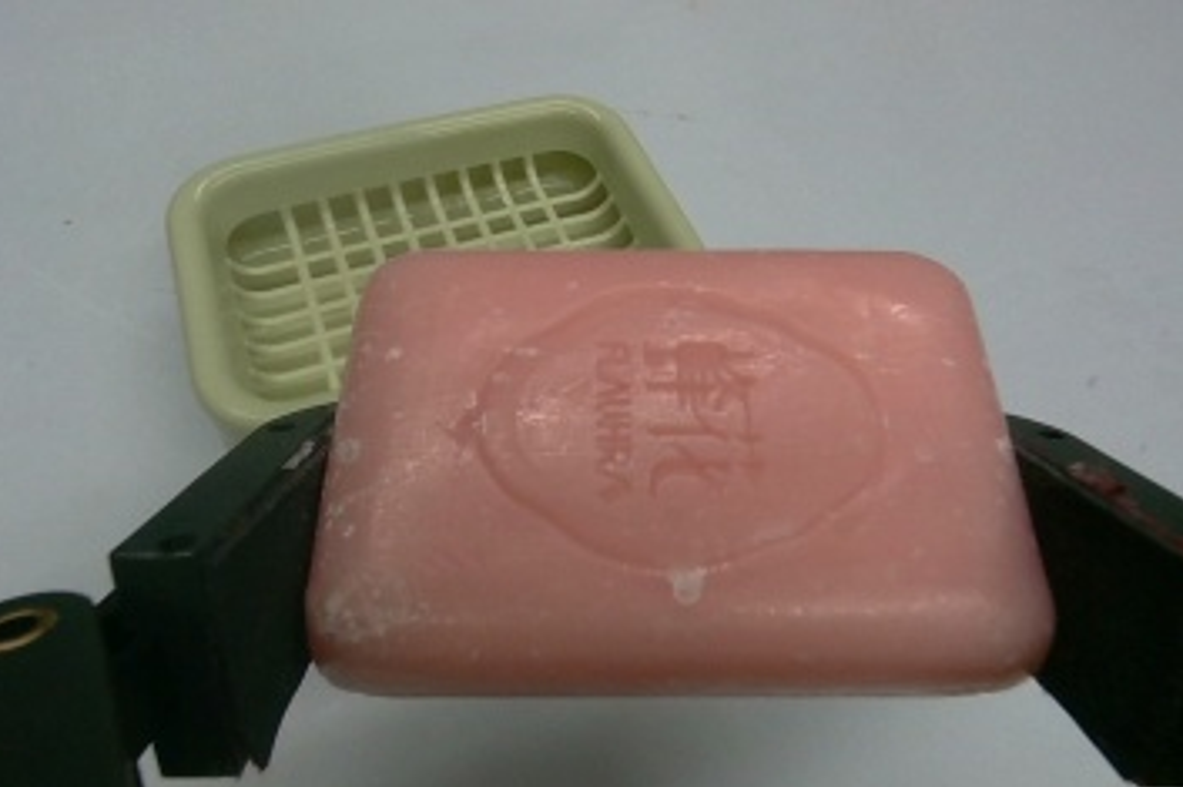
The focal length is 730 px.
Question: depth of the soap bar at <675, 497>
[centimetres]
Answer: roughly 7.3 centimetres

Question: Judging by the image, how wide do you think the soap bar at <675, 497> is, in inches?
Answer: roughly 2.0 inches

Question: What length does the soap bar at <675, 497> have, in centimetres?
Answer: roughly 7.3 centimetres

